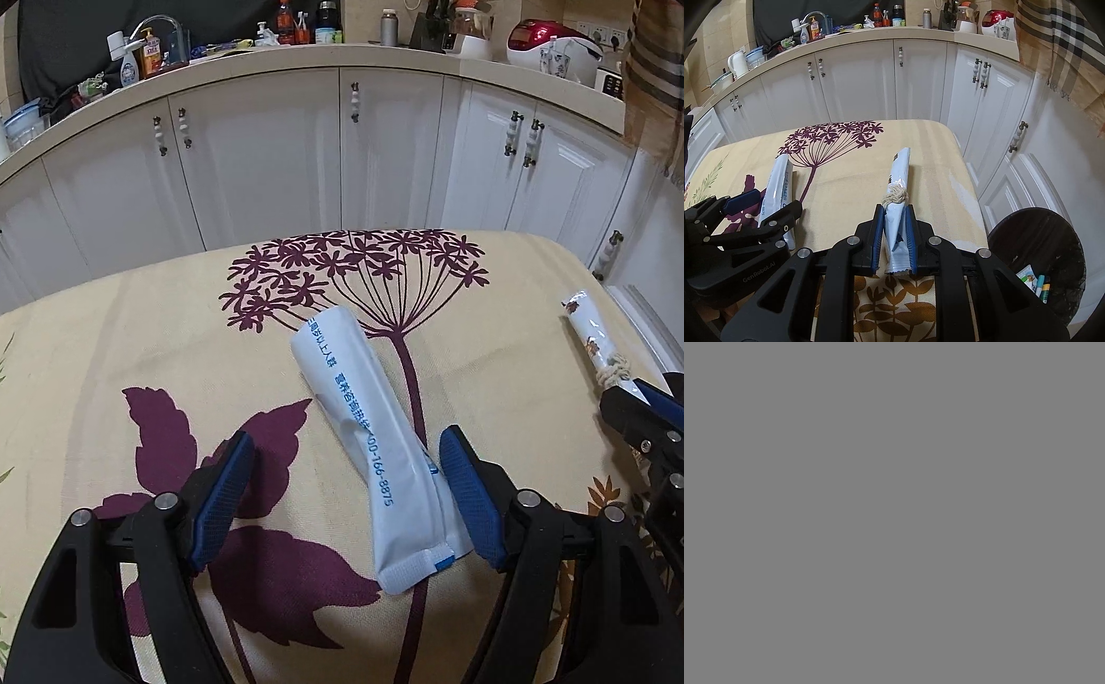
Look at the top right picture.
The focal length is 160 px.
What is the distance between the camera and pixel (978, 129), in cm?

66.2 centimeters

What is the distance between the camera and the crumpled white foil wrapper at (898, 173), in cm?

13.9 centimeters

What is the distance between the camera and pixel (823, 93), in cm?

83.5 centimeters

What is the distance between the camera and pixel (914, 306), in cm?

8.3 centimeters

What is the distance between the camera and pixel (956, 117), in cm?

89.4 centimeters

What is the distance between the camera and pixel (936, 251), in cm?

7.0 centimeters

